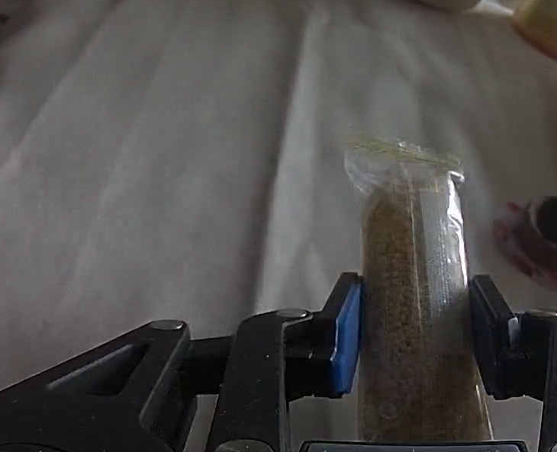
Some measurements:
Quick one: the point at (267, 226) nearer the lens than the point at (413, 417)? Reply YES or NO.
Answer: NO
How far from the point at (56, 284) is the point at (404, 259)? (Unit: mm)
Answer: 117
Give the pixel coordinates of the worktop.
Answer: (141, 106)
